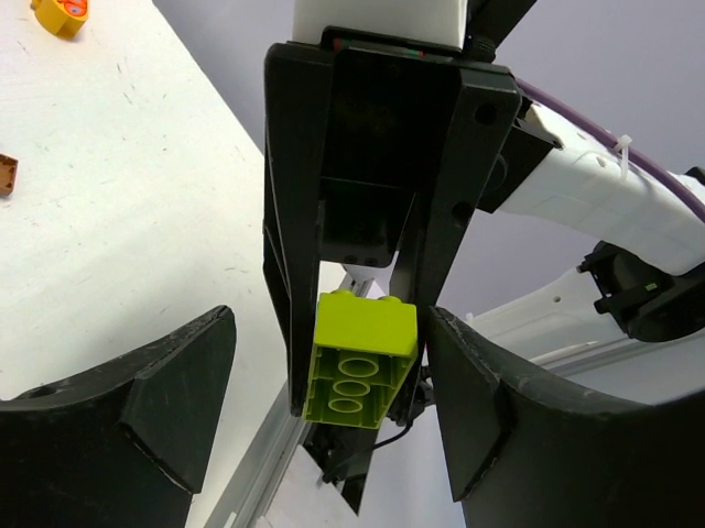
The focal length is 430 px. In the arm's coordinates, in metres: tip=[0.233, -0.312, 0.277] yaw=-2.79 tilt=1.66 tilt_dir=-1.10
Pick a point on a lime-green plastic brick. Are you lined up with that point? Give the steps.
Lime-green plastic brick: at (366, 338)
Going straight down, the gripper lands at: (316, 322)
Error right in the image: about 0.000 m
Error up in the image: about -0.017 m
Image right, in the arm's axes = (cos(yaw), sin(yaw)) = (cos(-2.79), sin(-2.79)) = (-0.939, -0.344)
Image up, in the arm's axes = (-sin(yaw), cos(yaw)) = (0.344, -0.939)
Move = error right * image right + error up * image up = 0.000 * (-0.939, -0.344) + (-0.017) * (0.344, -0.939) = (-0.006, 0.016) m
Target = tip + move = (0.233, -0.312) + (-0.006, 0.016) = (0.227, -0.296) m
Length of the move = sqrt((-0.006)^2 + 0.016^2) = 0.017 m
Lined up (within 0.02 m)? 0.017 < 0.02, so yes
